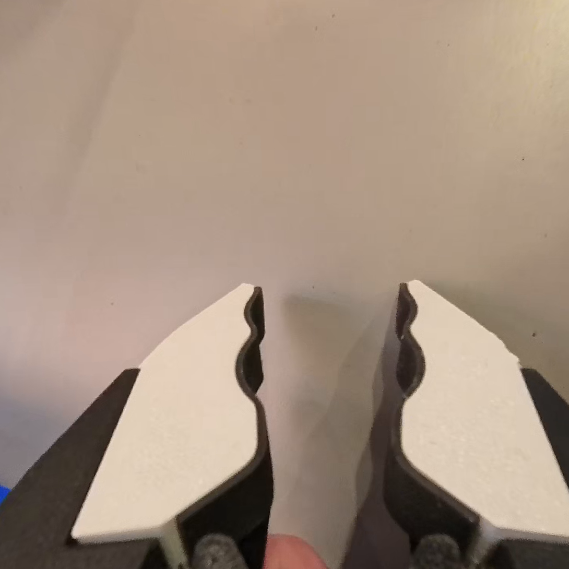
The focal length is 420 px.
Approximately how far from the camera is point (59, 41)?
0.218 m

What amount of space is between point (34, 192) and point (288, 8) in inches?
5.35

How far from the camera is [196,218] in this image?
17.6 centimetres

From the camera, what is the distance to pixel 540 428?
0.070 meters

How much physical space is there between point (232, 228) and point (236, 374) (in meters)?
0.090

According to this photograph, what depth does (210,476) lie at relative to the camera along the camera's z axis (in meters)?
0.068

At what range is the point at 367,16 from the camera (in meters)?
0.166

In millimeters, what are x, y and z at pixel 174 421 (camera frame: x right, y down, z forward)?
(-20, 26, 80)

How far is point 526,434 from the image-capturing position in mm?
69

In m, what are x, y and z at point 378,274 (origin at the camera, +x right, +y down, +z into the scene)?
(0.035, -0.003, 0.147)

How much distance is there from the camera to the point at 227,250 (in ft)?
0.555

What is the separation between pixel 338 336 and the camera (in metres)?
0.148

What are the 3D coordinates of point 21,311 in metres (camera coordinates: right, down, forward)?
(-0.113, 0.014, 0.199)

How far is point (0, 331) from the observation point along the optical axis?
0.201m
